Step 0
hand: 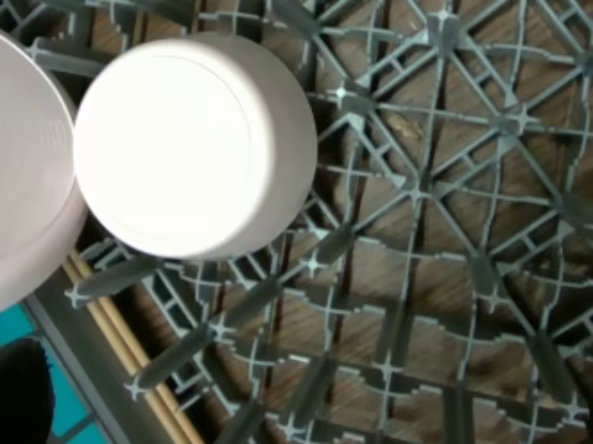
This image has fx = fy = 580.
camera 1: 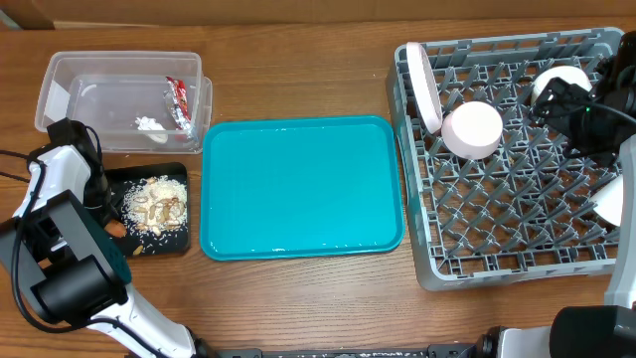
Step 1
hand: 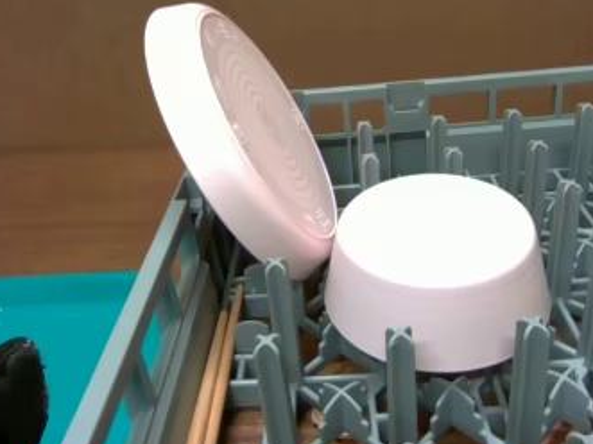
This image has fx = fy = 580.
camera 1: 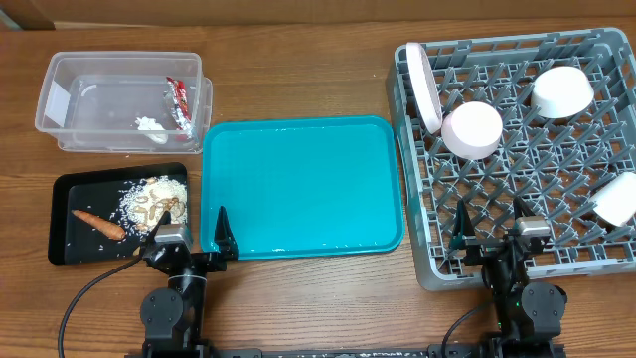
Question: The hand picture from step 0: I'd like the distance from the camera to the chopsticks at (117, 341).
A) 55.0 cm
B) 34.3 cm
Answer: B

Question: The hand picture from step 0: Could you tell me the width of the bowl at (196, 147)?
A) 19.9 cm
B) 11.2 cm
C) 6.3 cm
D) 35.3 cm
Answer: B

